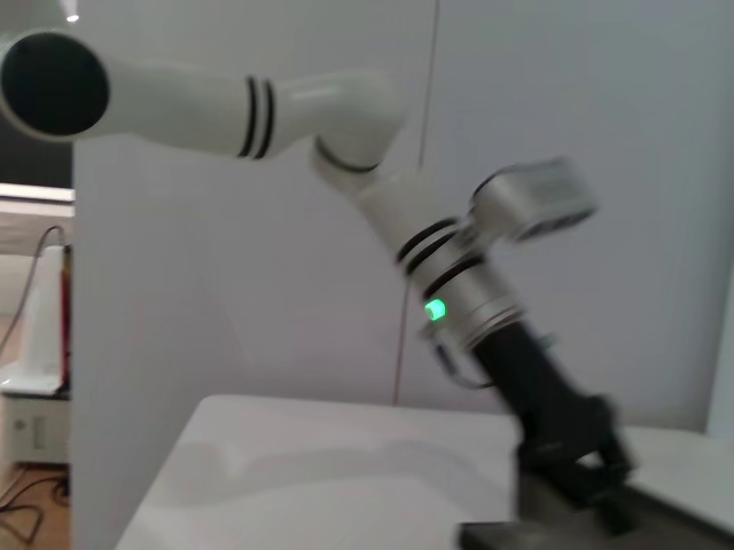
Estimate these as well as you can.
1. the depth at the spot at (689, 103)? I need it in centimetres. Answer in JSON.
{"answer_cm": 73.2}
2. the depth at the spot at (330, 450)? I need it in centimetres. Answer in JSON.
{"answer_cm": 64.2}
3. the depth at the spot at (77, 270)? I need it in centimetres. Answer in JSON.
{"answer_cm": 73.6}
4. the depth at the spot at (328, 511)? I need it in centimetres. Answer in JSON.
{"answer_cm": 54.0}
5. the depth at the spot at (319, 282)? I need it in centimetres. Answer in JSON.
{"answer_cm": 75.0}
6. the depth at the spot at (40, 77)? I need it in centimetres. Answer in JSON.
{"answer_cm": 36.6}
